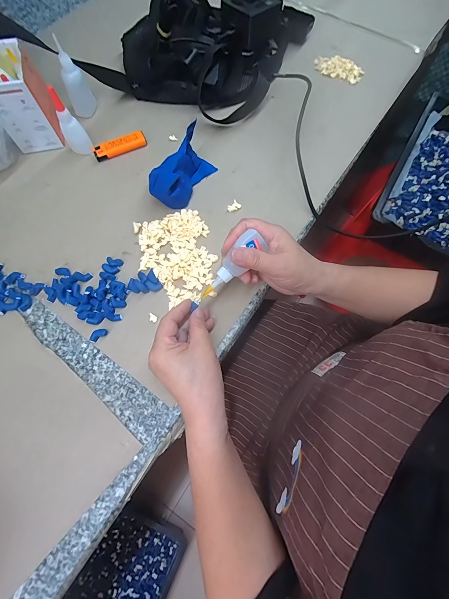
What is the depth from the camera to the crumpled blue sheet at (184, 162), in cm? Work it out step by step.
Edge pixels: (196, 124), (148, 182)
Real size across the line of sight ≈ 10.4 cm
Apparent size = sqrt((196 - 148)^2 + (182 - 124)^2) = 75 px
Focal length ≈ 280 px
Depth = focal length * real size / apparent size = 280 * 10.4 / 75 = 38.8 cm
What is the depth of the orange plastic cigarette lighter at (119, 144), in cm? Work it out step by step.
Edge pixels: (94, 155), (145, 137)
Real size across the line of sight ≈ 8.3 cm
Apparent size = sqrt((145 - 94)^2 + (155 - 137)^2) = 54 px
Depth = focal length * real size / apparent size = 280 * 8.3 / 54 = 43.0 cm
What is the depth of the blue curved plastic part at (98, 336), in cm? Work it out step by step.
Edge pixels: (89, 340), (106, 329)
Real size across the line of sight ≈ 2.4 cm
Apparent size = sqrt((106 - 89)^2 + (340 - 329)^2) = 20 px
Depth = focal length * real size / apparent size = 280 * 2.4 / 20 = 33.6 cm
